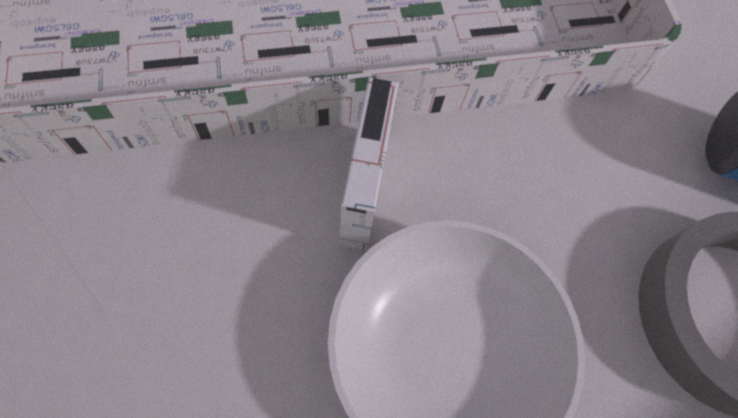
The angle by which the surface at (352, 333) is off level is 47°.
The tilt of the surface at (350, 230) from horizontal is 90°.
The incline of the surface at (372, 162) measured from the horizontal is 0°.
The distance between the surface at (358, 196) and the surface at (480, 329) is 9.1cm.
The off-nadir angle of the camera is 23°.
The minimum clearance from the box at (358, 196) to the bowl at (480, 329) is 0.6cm.
